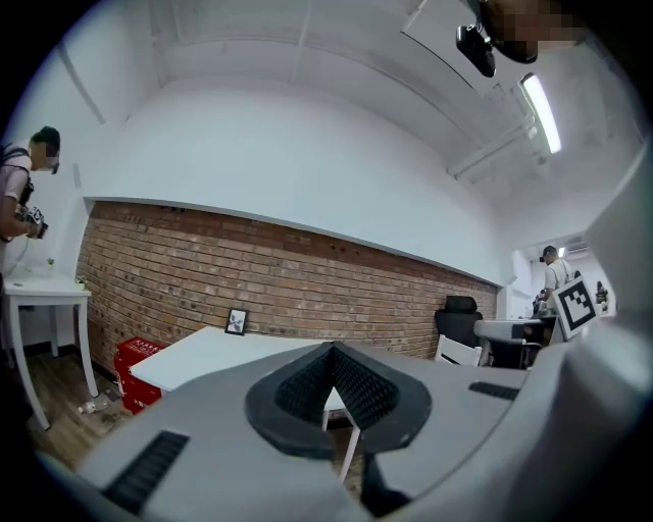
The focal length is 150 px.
Given the point at x=437, y=304 and the point at x=218, y=194, the farther one from the lens is the point at x=437, y=304.
The range from the camera to the point at x=402, y=193 is 46 inches.
The distance from the camera to the point at x=251, y=148 is 33 inches.
The point at x=356, y=249 lies at roughly 43 inches from the camera.
